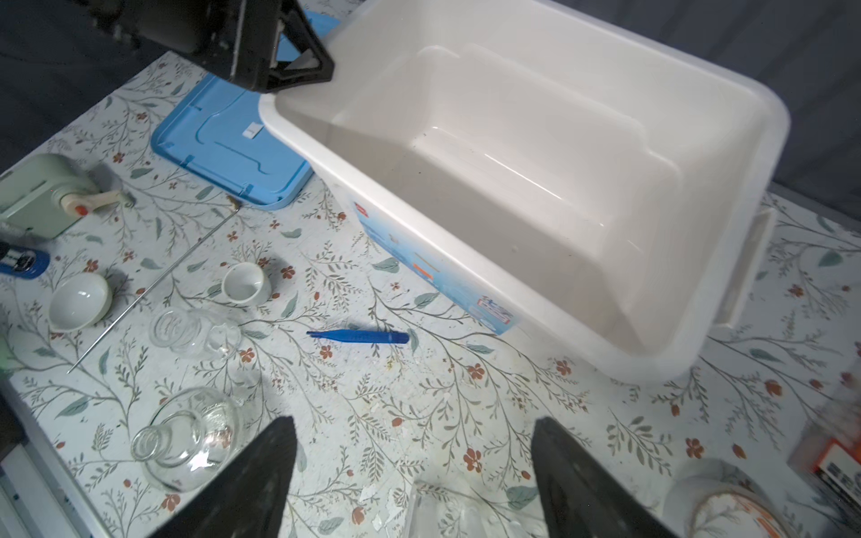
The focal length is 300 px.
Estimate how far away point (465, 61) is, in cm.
32.7
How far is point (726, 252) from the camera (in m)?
0.173
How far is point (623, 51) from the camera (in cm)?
23.8
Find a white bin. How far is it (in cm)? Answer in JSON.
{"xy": [548, 158], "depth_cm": 34.6}
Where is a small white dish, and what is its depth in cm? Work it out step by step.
Position in the image: (82, 297)
Endpoints: (69, 278), (86, 326)
Span in pixels = √((86 - 69)² + (326 - 278)²) = 51 px
Actual span ≈ 5.9 cm
Depth = focal length × actual span / span in pixels = 300 × 5.9 / 51 = 34.7 cm
